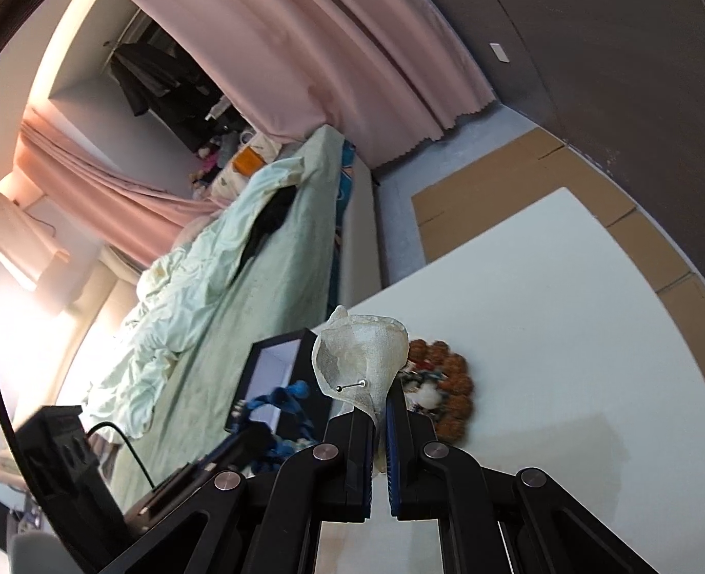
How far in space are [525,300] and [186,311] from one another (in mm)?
823

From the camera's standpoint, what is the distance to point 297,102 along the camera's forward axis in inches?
52.43

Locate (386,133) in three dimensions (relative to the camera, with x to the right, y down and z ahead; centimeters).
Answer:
(16.2, -78.1, 146.8)

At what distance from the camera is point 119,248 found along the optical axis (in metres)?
1.932

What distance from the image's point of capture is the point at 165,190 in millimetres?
1731

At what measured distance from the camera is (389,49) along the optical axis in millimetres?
1133

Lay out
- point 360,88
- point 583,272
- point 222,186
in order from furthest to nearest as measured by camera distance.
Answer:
point 222,186, point 360,88, point 583,272

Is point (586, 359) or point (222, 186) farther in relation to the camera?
point (222, 186)

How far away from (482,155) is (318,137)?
28.45 inches

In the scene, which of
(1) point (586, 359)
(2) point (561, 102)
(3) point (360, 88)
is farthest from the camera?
(3) point (360, 88)

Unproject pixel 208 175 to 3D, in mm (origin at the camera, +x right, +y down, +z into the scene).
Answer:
(-1105, -860, 2134)

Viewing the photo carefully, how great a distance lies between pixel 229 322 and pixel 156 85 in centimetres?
191.1

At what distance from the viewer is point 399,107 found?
4.445 ft

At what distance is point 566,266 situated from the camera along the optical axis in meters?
0.207

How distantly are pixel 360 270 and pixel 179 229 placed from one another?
1.633 metres

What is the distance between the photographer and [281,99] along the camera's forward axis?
1.301 m

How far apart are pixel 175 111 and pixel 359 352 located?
227.5 cm

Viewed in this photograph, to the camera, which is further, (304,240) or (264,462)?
(304,240)

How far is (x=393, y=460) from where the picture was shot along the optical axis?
7.5cm

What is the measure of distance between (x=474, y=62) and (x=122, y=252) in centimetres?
265.2

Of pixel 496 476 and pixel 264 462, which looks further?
pixel 264 462

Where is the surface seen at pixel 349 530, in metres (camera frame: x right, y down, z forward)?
(-0.006, 0.193, 0.198)

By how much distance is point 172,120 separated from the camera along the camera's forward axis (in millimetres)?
1673
